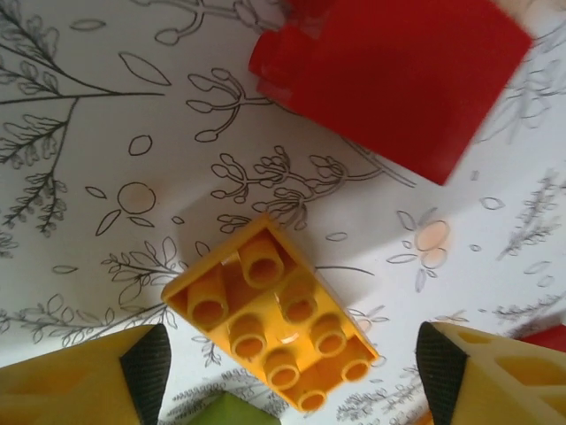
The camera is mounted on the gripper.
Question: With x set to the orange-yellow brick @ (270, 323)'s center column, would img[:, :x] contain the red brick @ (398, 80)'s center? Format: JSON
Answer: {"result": "no"}

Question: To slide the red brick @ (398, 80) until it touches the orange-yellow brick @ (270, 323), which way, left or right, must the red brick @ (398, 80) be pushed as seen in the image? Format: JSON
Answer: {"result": "left"}

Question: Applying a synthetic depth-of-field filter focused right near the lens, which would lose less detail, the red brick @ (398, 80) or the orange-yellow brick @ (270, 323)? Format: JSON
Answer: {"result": "the red brick"}

